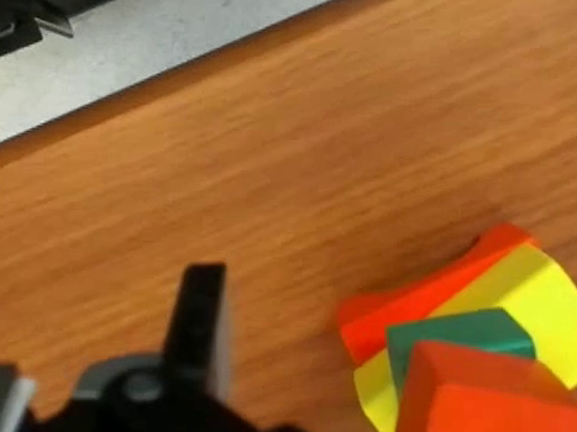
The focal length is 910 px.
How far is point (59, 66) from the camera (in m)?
1.078
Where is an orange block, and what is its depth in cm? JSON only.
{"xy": [481, 257], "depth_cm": 25.3}
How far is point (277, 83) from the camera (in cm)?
28.1
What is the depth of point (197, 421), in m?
0.103
